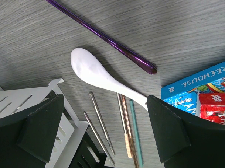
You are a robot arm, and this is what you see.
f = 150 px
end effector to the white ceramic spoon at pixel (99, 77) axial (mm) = 31
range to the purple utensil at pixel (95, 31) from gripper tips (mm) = 70
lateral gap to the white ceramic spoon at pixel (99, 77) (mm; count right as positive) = -7
